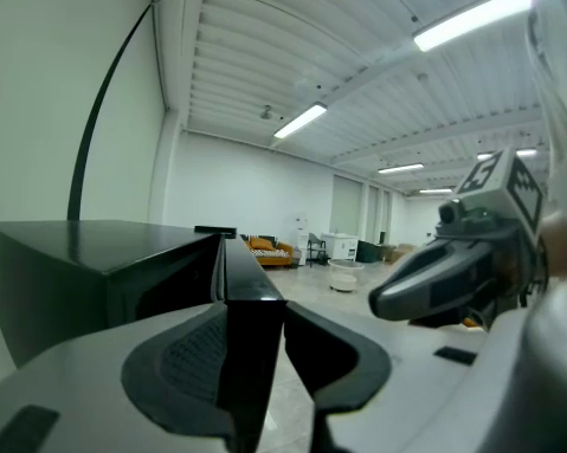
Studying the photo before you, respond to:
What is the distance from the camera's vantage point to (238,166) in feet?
12.501

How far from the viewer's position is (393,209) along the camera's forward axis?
6655 mm

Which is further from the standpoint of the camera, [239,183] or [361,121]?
[239,183]

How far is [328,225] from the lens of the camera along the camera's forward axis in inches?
210.34

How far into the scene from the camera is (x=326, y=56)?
60.16 inches

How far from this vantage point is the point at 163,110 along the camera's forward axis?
1.961 metres

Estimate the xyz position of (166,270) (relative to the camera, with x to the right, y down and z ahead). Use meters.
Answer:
(-0.110, 0.044, 0.147)

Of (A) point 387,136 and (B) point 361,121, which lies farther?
(A) point 387,136

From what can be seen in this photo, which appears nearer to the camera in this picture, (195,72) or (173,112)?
(195,72)

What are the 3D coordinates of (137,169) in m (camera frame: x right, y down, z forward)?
(-1.465, -0.574, 1.407)

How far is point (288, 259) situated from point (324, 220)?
193.7 centimetres

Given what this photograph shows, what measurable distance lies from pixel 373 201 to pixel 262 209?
4.499 meters

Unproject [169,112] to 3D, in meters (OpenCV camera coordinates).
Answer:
(-1.680, -1.741, 2.078)

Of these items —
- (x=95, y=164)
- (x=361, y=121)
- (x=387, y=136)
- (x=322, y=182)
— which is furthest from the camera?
(x=322, y=182)

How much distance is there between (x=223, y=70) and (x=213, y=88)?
0.434 meters

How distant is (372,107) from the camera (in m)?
2.397

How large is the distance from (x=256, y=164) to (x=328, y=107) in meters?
2.183

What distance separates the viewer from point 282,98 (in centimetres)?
241.1

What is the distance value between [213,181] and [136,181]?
217.8 centimetres

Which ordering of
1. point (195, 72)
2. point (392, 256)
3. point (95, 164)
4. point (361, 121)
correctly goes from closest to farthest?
point (95, 164) < point (195, 72) < point (361, 121) < point (392, 256)

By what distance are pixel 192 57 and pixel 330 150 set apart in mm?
3838

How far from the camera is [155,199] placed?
83.65 inches

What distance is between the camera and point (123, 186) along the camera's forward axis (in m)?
1.120
